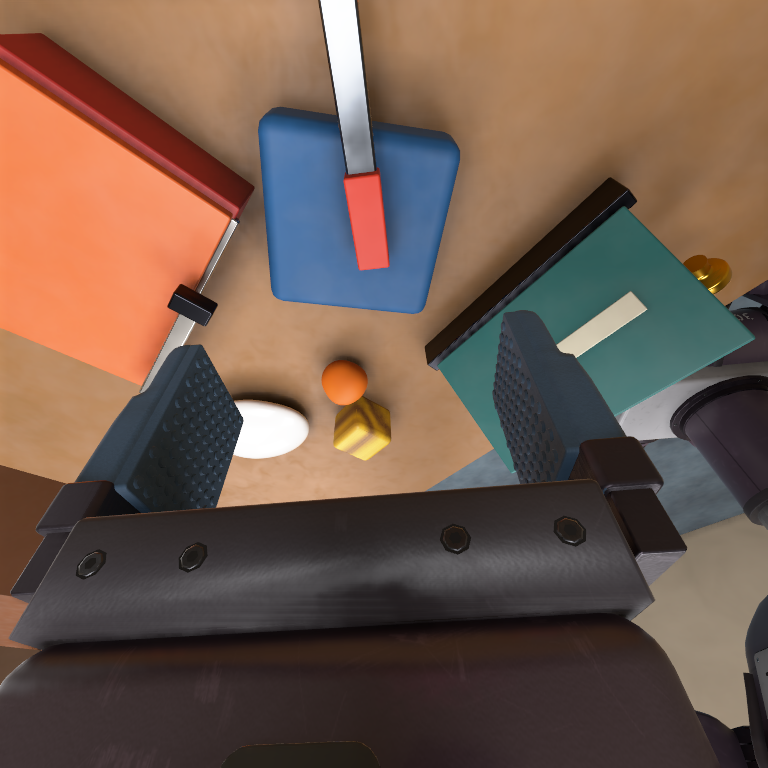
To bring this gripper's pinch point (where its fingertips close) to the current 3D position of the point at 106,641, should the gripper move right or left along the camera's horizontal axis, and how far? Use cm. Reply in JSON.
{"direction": "left", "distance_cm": 3.3}

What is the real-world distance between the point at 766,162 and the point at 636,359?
210mm

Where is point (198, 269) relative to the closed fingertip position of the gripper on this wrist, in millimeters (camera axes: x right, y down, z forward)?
(-146, -92, 185)

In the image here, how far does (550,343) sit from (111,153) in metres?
0.314

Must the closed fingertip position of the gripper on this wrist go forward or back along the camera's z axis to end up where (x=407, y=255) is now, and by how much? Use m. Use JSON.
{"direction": "forward", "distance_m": 0.196}

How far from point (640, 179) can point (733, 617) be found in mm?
3062

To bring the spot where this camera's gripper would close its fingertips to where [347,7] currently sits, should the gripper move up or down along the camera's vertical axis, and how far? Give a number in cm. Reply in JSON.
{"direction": "up", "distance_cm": 20.6}

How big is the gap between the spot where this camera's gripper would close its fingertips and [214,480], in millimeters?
58

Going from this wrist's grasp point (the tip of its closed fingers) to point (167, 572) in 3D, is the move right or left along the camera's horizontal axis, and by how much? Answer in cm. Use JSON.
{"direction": "left", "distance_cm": 2.6}

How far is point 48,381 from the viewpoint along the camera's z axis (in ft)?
1.599

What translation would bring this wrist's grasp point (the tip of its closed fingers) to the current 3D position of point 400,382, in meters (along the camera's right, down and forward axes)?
(0.031, 0.002, 0.370)

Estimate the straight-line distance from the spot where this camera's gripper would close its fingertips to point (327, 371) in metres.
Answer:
0.323

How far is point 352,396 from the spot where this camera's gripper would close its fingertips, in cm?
31.3

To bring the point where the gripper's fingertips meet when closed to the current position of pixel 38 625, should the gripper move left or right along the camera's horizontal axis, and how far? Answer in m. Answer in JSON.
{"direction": "left", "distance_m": 0.044}

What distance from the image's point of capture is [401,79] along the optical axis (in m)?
0.284

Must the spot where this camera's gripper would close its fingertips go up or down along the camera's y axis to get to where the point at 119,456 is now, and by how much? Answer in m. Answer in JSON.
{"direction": "down", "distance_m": 0.021}

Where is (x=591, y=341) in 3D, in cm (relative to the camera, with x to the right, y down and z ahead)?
(18.2, -3.7, 33.1)

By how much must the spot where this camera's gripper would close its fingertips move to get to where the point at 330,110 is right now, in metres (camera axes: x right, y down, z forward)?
(-0.033, -0.210, 0.165)

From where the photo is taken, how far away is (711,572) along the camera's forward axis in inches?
94.17

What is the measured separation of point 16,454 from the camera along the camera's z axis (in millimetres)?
592
